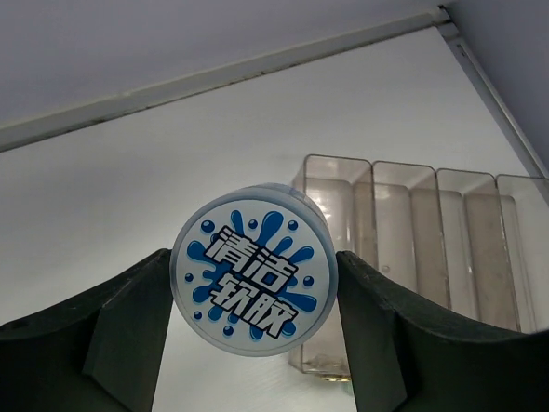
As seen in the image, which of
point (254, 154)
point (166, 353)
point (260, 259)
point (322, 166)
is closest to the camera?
point (260, 259)

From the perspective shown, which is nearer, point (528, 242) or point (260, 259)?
point (260, 259)

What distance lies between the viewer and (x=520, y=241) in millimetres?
484

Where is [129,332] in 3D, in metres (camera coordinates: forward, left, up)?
(0.098, 0.040, -0.035)

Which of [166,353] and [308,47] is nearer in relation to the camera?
[166,353]

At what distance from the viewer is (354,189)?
1.519 ft

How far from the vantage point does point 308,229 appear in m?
0.130

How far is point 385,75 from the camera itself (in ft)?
1.744

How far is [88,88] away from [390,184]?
0.398 metres

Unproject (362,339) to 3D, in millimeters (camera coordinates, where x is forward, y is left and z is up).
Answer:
(105, -26, -39)

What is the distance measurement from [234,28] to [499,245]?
1.359ft

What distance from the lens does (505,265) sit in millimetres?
405

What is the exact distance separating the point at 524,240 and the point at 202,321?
501mm

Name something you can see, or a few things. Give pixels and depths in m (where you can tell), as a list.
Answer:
- small round tub [253,282]: 0.134 m
- clear plastic four-compartment organiser box [407,226]

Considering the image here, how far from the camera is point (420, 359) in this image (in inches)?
2.53

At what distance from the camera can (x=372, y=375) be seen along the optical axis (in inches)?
3.71

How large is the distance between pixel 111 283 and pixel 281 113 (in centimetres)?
40.8

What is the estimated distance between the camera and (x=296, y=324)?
13.4 centimetres
